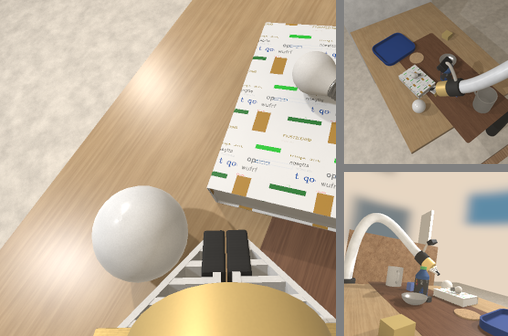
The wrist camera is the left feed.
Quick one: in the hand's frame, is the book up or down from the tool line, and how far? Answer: Up: 0.5 inches.
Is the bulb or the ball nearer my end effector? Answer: The ball.
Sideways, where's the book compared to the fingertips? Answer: Right: 2.6 inches.
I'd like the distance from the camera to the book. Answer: 10.0 inches.
